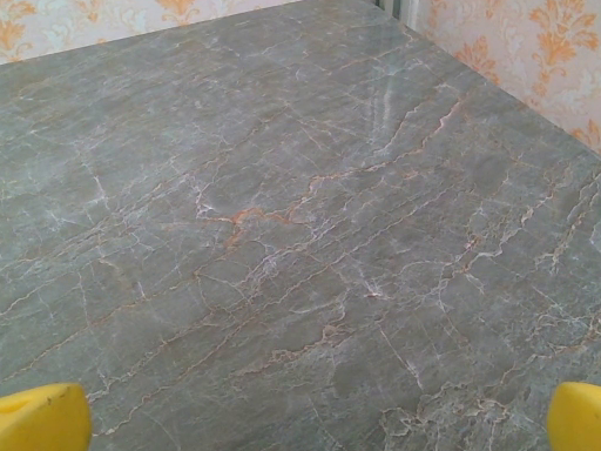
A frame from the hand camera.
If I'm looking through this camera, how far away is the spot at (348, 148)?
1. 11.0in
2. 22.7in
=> 1
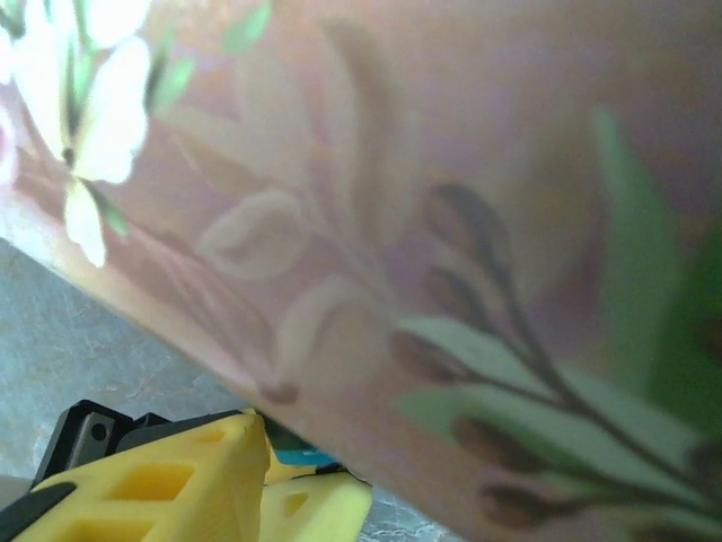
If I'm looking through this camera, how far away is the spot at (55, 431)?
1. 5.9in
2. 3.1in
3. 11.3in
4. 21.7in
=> 1
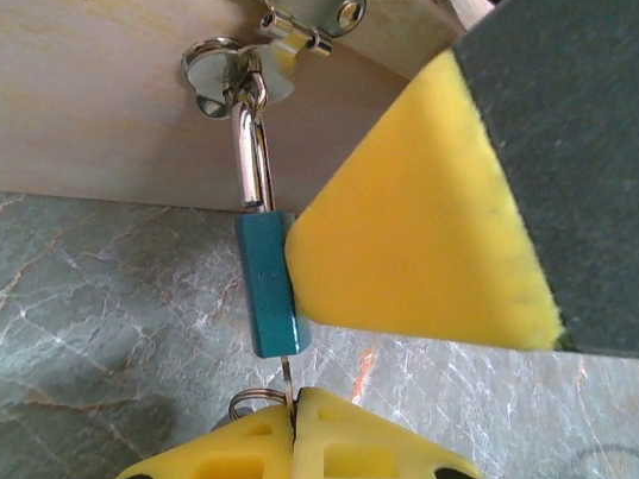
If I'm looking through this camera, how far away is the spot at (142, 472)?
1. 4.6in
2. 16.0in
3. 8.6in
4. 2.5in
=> 4
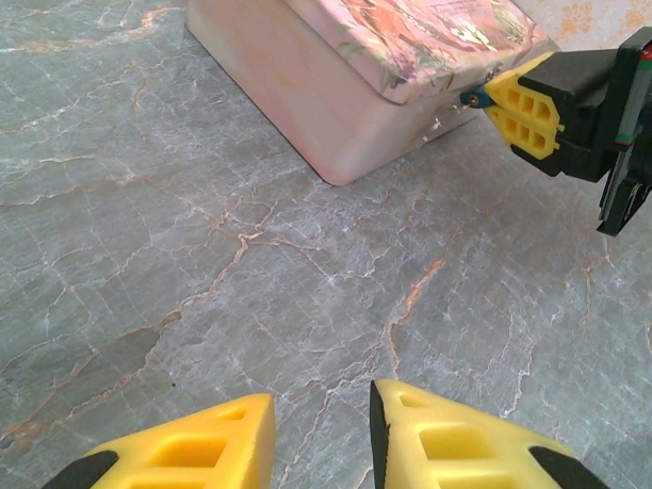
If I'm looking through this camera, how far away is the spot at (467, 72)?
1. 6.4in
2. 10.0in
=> 2
